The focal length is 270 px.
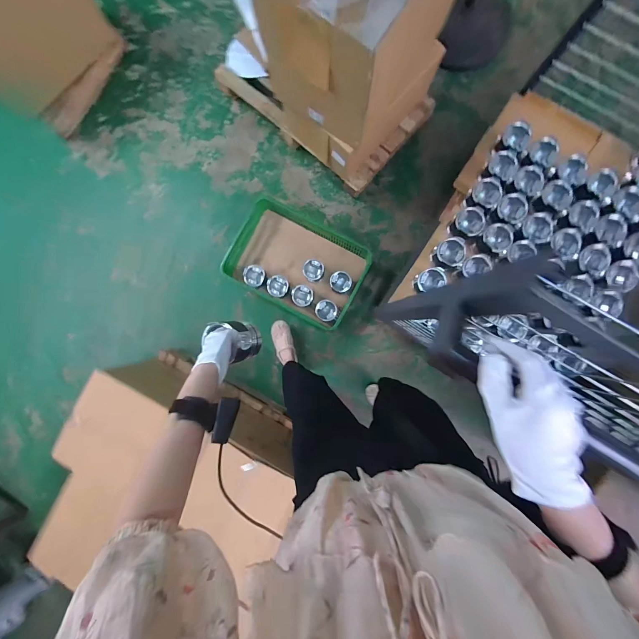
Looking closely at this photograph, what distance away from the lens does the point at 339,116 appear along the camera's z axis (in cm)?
93.7

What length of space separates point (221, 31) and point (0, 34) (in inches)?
35.45

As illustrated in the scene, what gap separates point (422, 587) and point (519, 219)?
112.8 centimetres

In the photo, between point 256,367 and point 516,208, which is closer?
point 516,208

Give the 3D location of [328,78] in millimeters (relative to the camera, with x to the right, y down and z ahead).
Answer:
(26, -713, 804)

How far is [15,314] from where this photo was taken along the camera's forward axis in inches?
62.14

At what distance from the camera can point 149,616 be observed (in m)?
0.220

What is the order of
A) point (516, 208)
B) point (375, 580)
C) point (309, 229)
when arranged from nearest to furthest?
1. point (375, 580)
2. point (516, 208)
3. point (309, 229)

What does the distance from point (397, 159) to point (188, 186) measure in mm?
1072

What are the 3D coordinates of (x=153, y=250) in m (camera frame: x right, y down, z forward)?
(-0.877, -0.365, 1.439)

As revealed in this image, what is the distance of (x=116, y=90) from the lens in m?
1.406

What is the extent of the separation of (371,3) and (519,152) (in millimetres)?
683

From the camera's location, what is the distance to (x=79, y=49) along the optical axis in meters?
1.255

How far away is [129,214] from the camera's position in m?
1.418

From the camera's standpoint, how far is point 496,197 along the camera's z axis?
37.35 inches

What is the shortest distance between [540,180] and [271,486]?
1.377 m

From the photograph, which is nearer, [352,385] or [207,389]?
[207,389]

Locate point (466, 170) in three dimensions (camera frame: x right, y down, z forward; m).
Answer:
(0.556, -0.566, 1.034)

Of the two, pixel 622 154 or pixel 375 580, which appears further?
pixel 622 154

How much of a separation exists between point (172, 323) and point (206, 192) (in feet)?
2.299

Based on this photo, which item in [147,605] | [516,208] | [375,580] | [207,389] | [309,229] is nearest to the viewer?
[375,580]

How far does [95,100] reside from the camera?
1.402 m

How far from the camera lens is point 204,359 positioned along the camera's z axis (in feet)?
1.573
